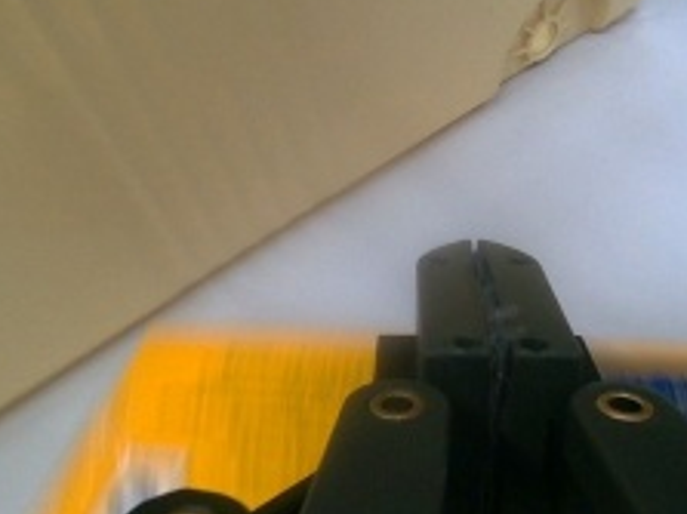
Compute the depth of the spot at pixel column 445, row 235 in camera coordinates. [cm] 19.2 cm.
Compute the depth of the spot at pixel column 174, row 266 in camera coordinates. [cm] 18.2 cm.
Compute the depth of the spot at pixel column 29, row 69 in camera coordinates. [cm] 12.6 cm.
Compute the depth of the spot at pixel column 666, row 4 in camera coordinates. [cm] 23.1 cm.
